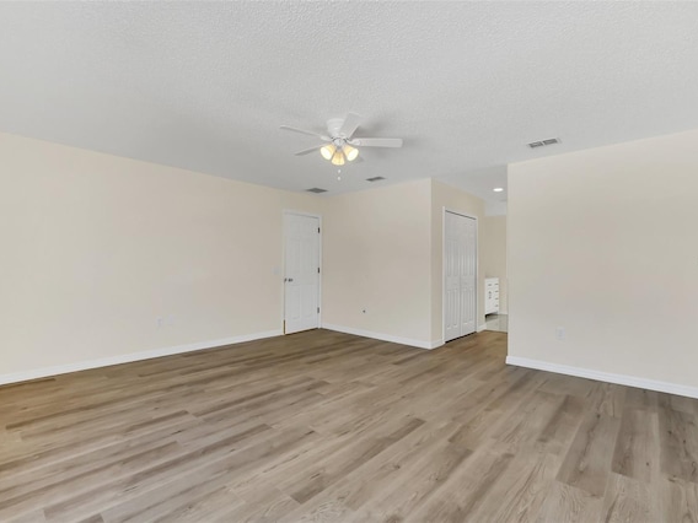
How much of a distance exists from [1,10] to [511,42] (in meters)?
2.85

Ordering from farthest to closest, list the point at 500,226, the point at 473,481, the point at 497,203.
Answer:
the point at 500,226
the point at 497,203
the point at 473,481

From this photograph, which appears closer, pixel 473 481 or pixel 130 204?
pixel 473 481

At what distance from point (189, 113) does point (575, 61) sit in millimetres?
2992

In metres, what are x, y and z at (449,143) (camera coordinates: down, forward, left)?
(-1.28, 3.61, -1.09)

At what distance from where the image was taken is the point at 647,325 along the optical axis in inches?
135

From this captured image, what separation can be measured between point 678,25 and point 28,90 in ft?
14.5

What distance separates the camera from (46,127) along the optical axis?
333cm

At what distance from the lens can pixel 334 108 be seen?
282cm

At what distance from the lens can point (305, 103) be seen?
2.75 metres

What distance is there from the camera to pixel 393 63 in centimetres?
220

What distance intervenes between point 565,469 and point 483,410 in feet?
2.86

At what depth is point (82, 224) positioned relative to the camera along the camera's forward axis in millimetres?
3969

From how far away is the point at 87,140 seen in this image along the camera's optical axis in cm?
368

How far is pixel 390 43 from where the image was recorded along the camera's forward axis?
2016 mm

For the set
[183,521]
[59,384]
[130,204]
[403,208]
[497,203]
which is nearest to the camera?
[183,521]

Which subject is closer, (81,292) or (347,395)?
(347,395)

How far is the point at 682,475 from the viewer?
202cm

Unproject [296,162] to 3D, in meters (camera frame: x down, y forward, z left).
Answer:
(-1.28, 4.31, 0.67)

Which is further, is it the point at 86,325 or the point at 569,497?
the point at 86,325

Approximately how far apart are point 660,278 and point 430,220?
2.67 m

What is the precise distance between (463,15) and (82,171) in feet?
14.4

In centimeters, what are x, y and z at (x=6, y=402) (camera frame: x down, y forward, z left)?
(128, 304, 311)
